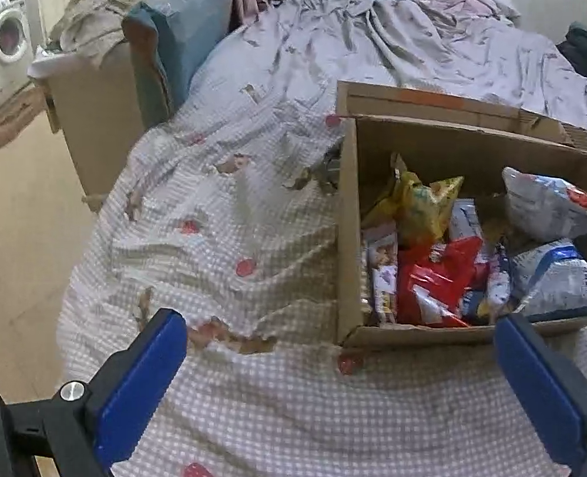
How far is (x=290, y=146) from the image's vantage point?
0.49m

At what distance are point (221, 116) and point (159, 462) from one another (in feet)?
1.52

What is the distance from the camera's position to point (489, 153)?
1.055 feet

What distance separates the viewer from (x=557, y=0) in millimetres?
1175

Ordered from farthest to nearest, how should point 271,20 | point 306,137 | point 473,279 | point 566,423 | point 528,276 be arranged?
1. point 271,20
2. point 306,137
3. point 473,279
4. point 528,276
5. point 566,423

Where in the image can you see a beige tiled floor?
(3,257)

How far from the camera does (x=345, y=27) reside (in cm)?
103.9

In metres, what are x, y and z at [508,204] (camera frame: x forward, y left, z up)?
(0.291, -0.197, 0.029)

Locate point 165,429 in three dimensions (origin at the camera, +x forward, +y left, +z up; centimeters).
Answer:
(24.1, 10.2, -14.8)

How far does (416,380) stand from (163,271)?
0.26m

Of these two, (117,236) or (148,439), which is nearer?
(148,439)

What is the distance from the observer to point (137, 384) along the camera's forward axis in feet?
0.27

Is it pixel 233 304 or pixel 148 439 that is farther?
pixel 233 304

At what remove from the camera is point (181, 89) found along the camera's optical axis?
0.51m

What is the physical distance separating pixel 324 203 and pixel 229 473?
29.6 cm

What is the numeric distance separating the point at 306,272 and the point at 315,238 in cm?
3.7

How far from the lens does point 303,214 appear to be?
0.40 metres

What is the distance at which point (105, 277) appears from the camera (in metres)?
0.38
